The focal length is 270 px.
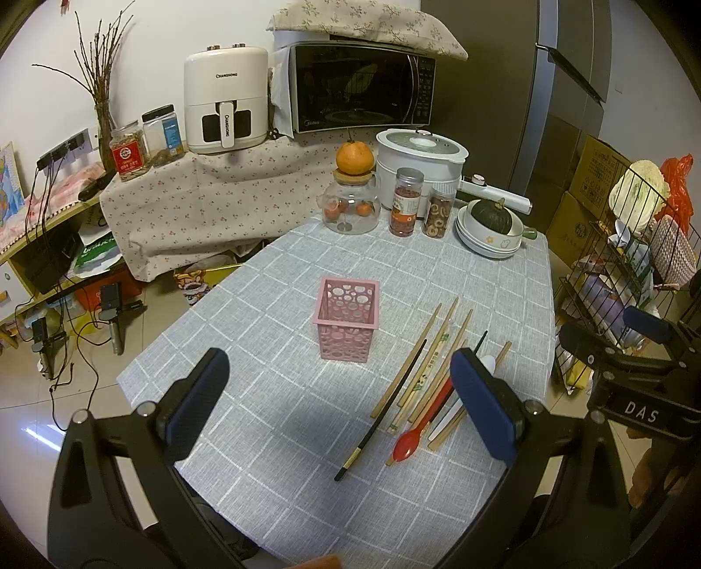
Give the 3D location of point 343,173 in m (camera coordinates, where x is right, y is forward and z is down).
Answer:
(0.011, 0.544, -0.217)

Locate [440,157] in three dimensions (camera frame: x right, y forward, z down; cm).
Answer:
(22.4, 51.7, -25.9)

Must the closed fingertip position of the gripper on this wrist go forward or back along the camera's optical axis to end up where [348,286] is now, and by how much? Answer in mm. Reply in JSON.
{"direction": "forward", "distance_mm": 235}

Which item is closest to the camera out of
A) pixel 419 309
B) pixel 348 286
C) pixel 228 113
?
pixel 348 286

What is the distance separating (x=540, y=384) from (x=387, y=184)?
0.545m

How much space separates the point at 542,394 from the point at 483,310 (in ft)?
0.641

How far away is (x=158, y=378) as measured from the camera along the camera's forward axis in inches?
13.12

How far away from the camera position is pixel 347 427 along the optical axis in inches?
12.15

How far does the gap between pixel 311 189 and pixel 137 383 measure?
67.7 centimetres

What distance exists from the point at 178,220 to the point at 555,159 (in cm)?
125.3

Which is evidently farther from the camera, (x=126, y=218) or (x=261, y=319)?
(x=126, y=218)

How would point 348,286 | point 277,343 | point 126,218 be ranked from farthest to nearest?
point 126,218
point 277,343
point 348,286

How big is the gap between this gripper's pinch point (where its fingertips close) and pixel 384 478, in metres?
0.253

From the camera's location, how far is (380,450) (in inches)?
11.18

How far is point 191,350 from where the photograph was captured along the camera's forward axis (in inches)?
14.83

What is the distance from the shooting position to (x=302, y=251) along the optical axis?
553mm

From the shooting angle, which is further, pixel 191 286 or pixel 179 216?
pixel 191 286

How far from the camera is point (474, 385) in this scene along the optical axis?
8.7 cm

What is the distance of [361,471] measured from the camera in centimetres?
26.4

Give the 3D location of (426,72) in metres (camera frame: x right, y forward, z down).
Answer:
(0.267, 0.609, -0.618)

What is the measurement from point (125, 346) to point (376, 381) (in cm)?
77.9

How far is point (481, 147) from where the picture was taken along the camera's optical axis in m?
0.782

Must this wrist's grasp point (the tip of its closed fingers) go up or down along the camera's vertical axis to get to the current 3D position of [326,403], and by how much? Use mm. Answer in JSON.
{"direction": "down", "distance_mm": 136}

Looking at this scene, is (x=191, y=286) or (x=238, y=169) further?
(x=191, y=286)

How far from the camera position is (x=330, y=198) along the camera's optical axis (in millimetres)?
568

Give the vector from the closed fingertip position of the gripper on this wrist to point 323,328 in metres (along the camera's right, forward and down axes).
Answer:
(-0.018, 0.192, 0.028)

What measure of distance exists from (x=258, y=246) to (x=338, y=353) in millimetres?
554
